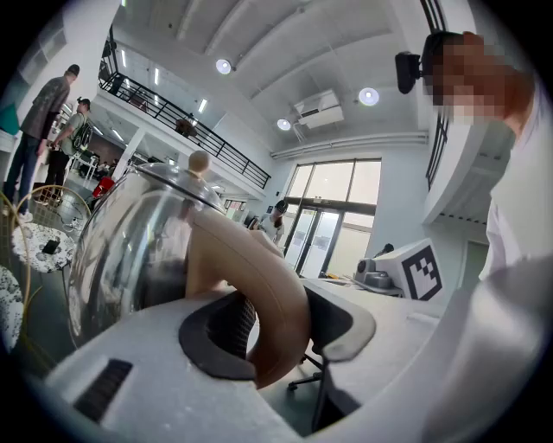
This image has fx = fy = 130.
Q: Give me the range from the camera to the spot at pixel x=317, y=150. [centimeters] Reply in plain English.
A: The spot at pixel x=317, y=150 is at a depth of 477.4 cm.
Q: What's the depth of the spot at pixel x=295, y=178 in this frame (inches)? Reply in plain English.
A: Looking through the camera, the spot at pixel x=295, y=178 is about 222.6 in away.
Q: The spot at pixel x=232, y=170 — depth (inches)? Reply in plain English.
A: From the lens, the spot at pixel x=232, y=170 is about 185.9 in away.
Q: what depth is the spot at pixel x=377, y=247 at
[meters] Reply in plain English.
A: From the viewpoint of this photo, the spot at pixel x=377, y=247 is 2.812 m away.
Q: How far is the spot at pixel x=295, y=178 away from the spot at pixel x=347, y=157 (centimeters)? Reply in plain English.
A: The vector from the spot at pixel x=295, y=178 to the spot at pixel x=347, y=157 has a length of 234.9 cm.
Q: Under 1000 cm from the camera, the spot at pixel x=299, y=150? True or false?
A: True
